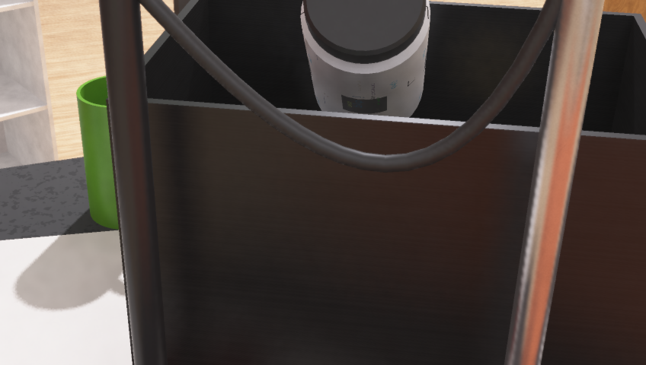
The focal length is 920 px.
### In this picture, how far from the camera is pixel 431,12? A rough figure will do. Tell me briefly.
Somewhere near 25 inches.

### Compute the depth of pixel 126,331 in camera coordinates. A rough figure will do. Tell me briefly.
Approximately 26 inches.

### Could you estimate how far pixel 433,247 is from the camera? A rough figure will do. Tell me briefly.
About 19 inches.

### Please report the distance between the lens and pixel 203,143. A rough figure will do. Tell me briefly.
Roughly 19 inches.

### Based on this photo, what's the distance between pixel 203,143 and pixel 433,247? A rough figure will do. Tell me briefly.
Around 5 inches.

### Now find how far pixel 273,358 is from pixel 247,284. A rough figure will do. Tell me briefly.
Around 2 inches, point to point.

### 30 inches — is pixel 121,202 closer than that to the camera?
yes

